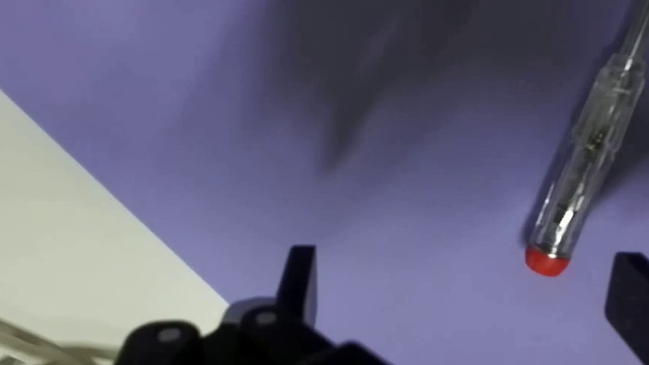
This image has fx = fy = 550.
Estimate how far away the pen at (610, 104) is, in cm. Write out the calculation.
Physical size ≈ 1.7 cm
Endpoints: (583, 92), (633, 114)
Size in pixels = √((633 - 583)² + (114 - 92)²) = 55 px
Distance = focal length · physical size / size in pixels = 550 · 1.7 / 55 = 17.0 cm
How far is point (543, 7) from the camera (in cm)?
17.3
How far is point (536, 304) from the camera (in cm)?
21.6
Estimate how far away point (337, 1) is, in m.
0.181
